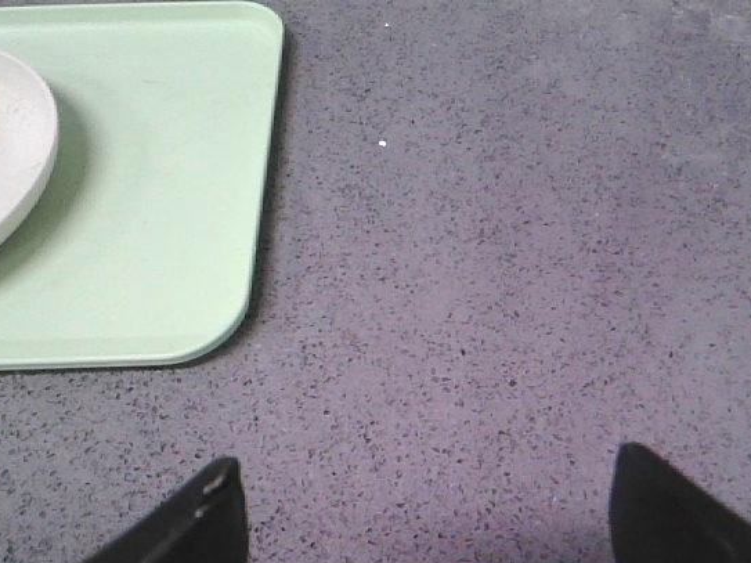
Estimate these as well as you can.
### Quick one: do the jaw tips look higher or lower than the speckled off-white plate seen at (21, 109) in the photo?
Lower

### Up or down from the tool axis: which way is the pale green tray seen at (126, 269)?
down

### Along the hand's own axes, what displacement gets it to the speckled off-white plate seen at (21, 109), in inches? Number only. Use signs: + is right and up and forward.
-9.2, 1.7, 12.0

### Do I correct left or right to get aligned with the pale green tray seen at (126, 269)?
left

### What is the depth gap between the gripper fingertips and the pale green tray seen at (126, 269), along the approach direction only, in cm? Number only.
22.6

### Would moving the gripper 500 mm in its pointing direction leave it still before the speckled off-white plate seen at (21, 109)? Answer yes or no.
No

